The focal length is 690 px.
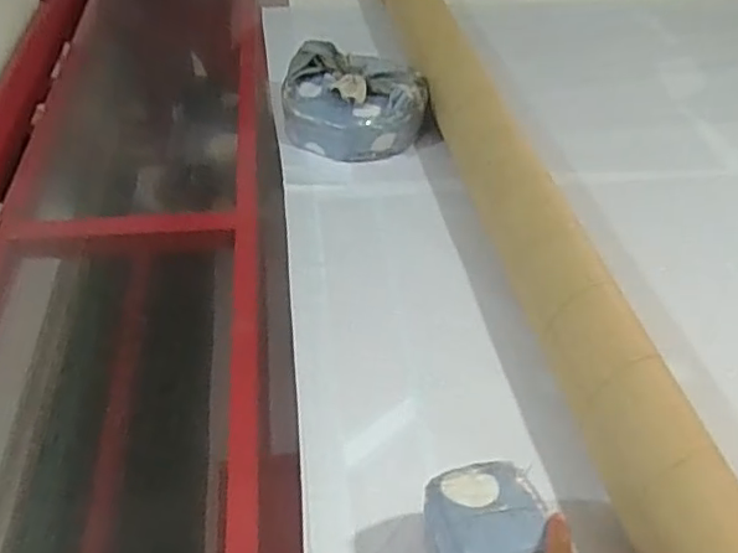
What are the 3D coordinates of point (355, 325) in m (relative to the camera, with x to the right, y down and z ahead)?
(-0.017, 0.061, 0.856)

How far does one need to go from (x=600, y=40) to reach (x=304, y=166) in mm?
766

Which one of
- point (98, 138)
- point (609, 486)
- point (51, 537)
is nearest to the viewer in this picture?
point (609, 486)

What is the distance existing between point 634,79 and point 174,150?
1024 mm

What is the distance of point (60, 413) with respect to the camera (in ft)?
3.485

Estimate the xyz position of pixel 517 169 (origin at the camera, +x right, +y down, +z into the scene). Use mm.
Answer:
(191, -138, 887)

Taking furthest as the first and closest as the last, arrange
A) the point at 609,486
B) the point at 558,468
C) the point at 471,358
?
the point at 471,358
the point at 558,468
the point at 609,486

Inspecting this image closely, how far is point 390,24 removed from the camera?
54.08 inches

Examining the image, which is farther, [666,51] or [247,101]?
[666,51]

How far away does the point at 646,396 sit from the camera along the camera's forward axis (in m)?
0.637

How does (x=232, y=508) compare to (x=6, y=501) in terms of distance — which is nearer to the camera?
(x=232, y=508)

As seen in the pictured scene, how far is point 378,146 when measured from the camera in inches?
43.23

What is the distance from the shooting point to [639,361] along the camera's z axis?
0.665 meters

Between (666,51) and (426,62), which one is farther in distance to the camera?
(666,51)

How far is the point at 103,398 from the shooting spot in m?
1.133

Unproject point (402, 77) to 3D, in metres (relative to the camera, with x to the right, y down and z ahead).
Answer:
(0.054, -0.321, 1.115)

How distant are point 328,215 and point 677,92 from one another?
782 mm

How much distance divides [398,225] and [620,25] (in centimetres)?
85.0

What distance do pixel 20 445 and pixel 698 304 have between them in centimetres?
95.9

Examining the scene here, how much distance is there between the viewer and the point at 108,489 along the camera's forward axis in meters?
1.017

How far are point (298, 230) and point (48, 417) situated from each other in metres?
0.480

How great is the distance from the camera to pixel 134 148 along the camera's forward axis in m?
1.890

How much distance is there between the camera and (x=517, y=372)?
2.593 feet
